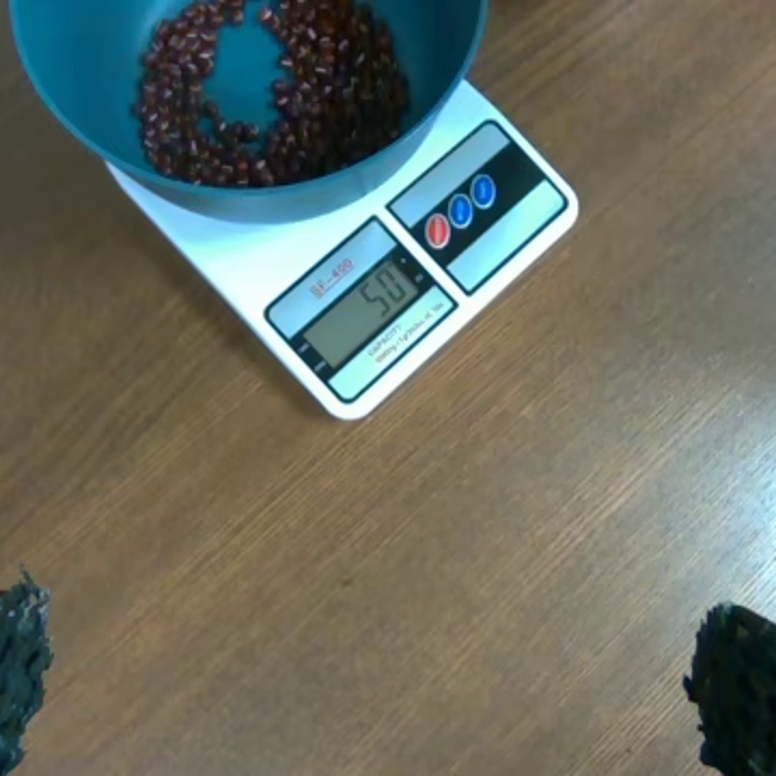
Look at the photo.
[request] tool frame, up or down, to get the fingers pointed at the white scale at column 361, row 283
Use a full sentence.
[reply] For pointing at the white scale at column 361, row 283, the required vertical shift in the end effector's frame is down.
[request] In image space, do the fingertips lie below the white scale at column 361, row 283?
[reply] Yes.
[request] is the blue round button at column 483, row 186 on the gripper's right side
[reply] Yes.
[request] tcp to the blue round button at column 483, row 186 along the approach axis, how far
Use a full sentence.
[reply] Depth-wise, along the approach, the blue round button at column 483, row 186 lies in front of the fingers by 26.1 cm.
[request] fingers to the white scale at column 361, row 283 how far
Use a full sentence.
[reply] The white scale at column 361, row 283 sits 23.1 cm from the gripper's fingertips.
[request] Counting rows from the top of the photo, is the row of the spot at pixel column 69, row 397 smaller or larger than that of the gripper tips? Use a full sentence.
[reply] The row number is smaller for the spot at pixel column 69, row 397.
